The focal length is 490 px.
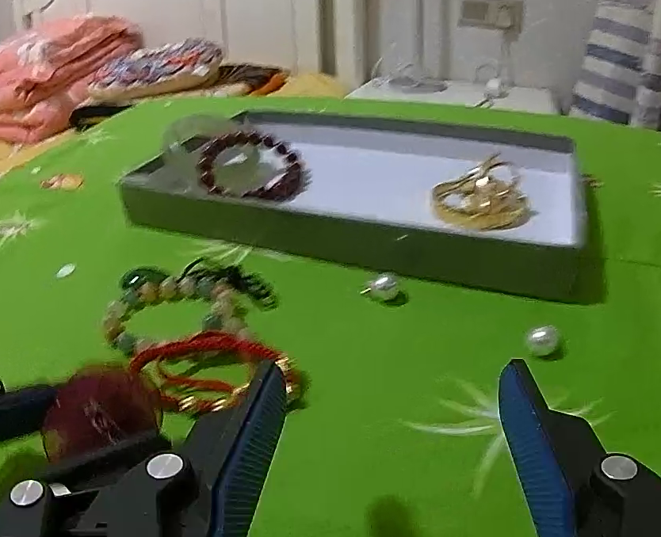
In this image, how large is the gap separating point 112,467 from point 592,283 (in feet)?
0.77

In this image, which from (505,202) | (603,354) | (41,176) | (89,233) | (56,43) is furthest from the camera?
(56,43)

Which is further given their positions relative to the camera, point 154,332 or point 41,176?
point 41,176

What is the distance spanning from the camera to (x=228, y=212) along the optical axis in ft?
0.91

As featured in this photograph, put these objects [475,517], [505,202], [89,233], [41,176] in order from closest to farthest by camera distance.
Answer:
[475,517]
[505,202]
[89,233]
[41,176]

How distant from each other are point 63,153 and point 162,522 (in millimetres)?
533

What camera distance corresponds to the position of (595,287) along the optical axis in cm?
22.9

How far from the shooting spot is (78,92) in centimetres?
123.5

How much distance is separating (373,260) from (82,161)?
0.36 meters

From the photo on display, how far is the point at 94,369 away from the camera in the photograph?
15.7cm

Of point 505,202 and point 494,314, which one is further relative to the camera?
point 505,202

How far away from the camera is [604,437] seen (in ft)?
0.50

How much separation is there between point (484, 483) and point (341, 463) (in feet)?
0.17

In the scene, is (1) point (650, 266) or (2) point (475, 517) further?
(1) point (650, 266)

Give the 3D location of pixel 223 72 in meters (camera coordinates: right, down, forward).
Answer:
(-0.303, -0.531, 1.246)

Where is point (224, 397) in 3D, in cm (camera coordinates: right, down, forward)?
(-4.4, 5.2, 19.1)

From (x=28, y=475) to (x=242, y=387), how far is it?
0.10 meters

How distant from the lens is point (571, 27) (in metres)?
1.06

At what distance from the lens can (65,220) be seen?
0.34 m

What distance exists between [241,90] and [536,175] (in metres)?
0.98

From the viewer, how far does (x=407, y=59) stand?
4.179 ft

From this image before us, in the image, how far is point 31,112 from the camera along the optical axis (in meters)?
1.16

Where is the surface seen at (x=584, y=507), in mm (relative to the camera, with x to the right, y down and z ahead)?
(40, 40, 65)
